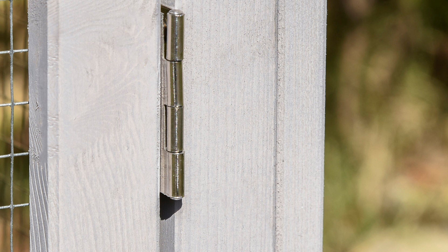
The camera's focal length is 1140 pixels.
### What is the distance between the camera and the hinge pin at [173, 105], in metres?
approx. 0.290 metres

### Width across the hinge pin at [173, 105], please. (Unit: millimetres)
approx. 5 millimetres

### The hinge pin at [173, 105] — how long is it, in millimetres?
approx. 48 millimetres

